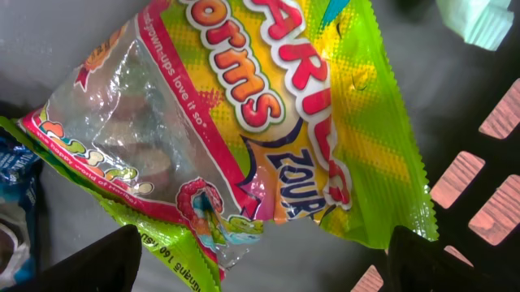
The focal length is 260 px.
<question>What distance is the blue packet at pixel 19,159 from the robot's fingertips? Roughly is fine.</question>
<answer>about 12 centimeters</answer>
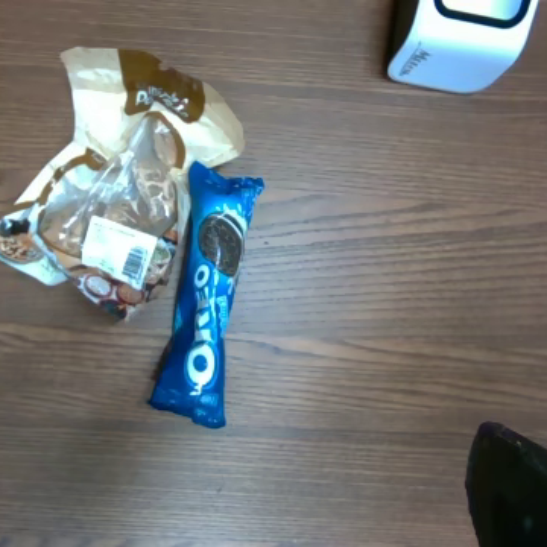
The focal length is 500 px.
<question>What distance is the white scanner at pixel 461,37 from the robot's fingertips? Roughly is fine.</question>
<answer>about 40 centimeters</answer>
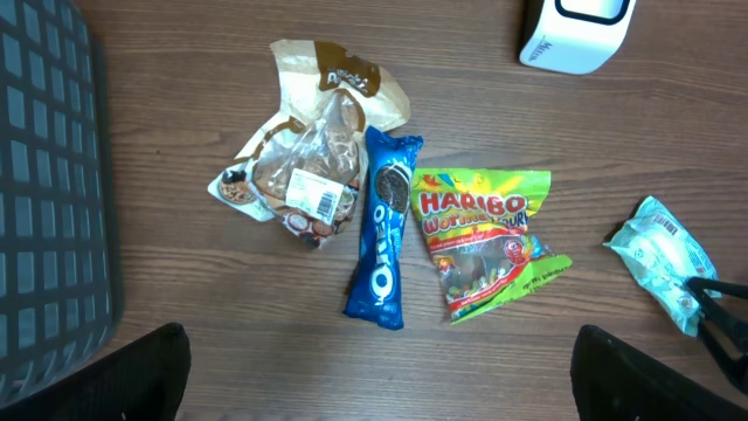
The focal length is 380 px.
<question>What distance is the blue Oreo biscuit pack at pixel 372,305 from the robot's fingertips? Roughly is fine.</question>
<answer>about 27 centimeters</answer>
